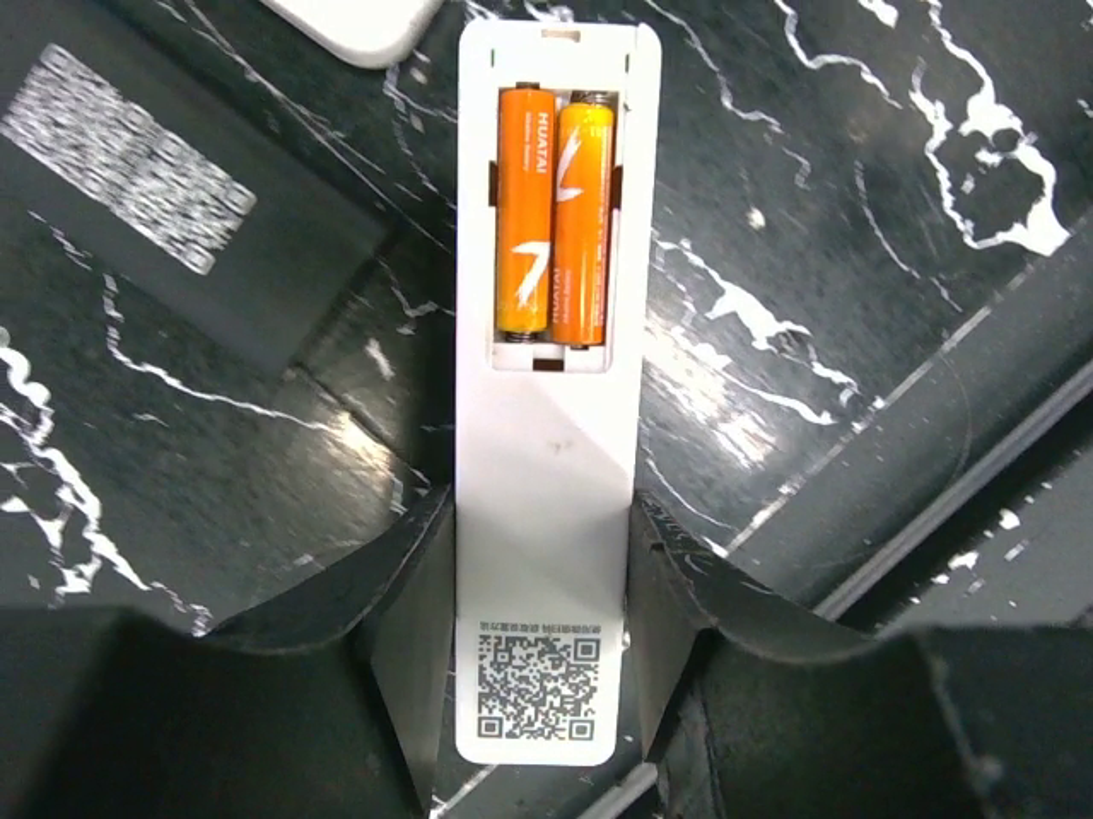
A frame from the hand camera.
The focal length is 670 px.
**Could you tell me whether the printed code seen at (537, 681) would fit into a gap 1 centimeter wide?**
no

